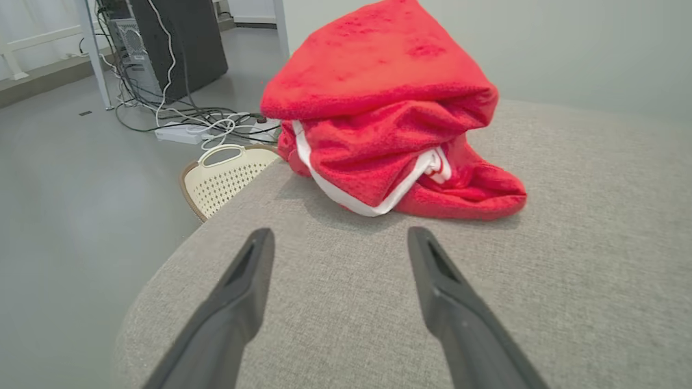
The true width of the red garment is 190 millimeters.
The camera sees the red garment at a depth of 229 millimeters.
